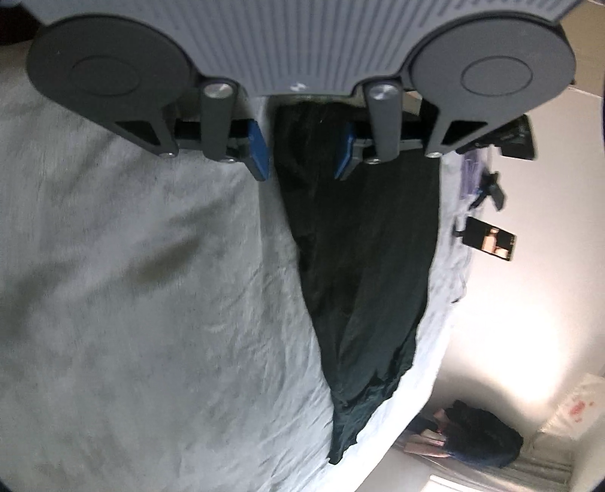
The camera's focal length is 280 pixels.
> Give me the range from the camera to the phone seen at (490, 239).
23.8 inches.
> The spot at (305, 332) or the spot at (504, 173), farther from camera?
The spot at (504, 173).
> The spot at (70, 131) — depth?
2.8 inches.
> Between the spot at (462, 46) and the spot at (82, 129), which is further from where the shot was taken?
The spot at (82, 129).
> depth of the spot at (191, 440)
5.9 inches.
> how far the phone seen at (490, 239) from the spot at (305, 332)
24.5 inches.
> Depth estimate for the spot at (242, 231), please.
5.9 inches.
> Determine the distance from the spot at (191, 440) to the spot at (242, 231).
6.0 inches.
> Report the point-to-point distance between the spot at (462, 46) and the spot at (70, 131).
4.7 inches.
